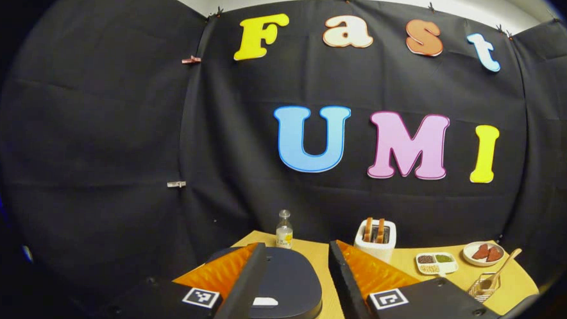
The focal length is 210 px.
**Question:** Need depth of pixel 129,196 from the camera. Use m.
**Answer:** 0.713 m

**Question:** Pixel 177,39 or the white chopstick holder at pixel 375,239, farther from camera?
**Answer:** Pixel 177,39

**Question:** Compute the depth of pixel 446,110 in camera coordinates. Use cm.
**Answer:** 67.0 cm

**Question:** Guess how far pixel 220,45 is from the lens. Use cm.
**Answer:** 100.6 cm

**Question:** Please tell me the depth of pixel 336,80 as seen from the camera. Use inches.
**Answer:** 32.7 in

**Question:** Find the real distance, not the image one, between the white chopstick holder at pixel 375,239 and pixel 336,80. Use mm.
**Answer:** 736 mm

